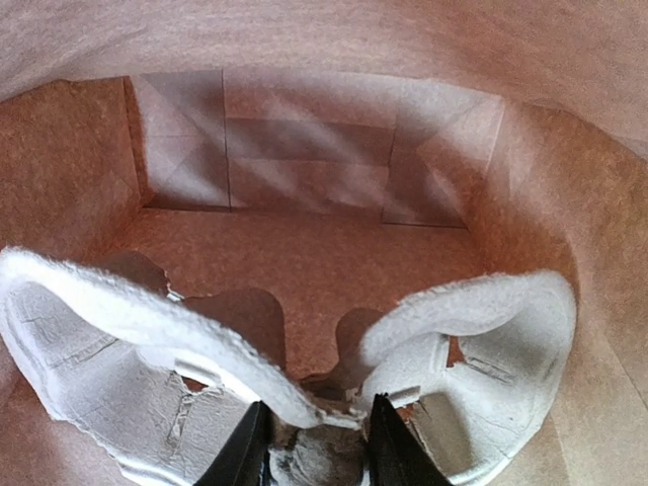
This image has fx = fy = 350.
Guess how far pixel [517, 438] is from the lens.
A: 0.05 metres
B: 0.03 metres
C: 0.20 metres
D: 0.10 metres
D
Am I right that pixel [178, 91] is closer to the camera than pixel [315, 437], or not?
A: No
B: Yes
A
Tell me the distance between pixel [332, 463] and pixel [517, 438].
A: 0.08 metres
B: 0.04 metres
C: 0.05 metres
D: 0.02 metres
A
What is the distance between the camera and pixel [385, 430]?
A: 0.08 metres
B: 0.05 metres
A
Please tell me the depth of pixel [332, 463] as seen from the camera.
A: 0.07 metres
B: 0.03 metres
C: 0.16 metres
D: 0.34 metres
A
Could you estimate how far pixel [166, 393] is from the camera?
A: 0.25 metres
B: 0.17 metres
C: 0.39 metres
D: 0.11 metres
D
